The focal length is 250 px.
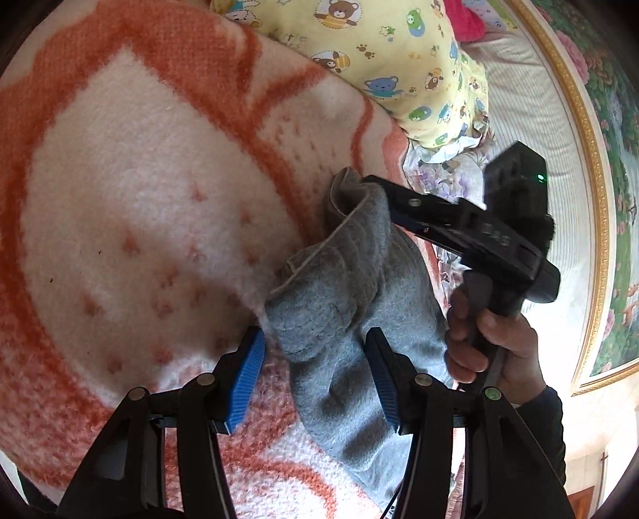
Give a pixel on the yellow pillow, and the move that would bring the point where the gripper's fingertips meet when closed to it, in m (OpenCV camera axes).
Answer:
[399,68], offset (0.073, -0.207, 0.018)

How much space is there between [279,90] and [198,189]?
0.095 metres

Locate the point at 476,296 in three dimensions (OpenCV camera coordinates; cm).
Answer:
(11.1, 1.9, 14.2)

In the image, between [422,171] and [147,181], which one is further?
[422,171]

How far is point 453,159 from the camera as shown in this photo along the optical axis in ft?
1.012

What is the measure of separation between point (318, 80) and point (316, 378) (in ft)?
0.652

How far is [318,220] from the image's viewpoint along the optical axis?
164mm

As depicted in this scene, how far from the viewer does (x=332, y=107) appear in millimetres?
168

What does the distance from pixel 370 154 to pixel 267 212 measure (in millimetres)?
154

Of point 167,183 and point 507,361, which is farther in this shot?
point 507,361

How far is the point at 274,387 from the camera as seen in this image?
0.395 feet

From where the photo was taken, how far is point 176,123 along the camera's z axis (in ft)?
0.283

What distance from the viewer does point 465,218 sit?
11.3 cm

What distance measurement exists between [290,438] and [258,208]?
0.440ft

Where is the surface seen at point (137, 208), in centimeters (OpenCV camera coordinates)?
(-7.0, -2.4, 7.6)

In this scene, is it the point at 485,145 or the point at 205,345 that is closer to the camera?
the point at 205,345

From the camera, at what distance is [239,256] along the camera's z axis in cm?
11.4

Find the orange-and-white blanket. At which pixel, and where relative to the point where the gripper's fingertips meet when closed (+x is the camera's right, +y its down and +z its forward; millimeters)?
(132,192), offset (-72, -65, -56)

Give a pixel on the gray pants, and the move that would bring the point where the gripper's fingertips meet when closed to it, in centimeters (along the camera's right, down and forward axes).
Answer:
[351,303], offset (1.7, -1.9, -1.9)

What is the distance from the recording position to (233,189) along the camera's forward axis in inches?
4.42
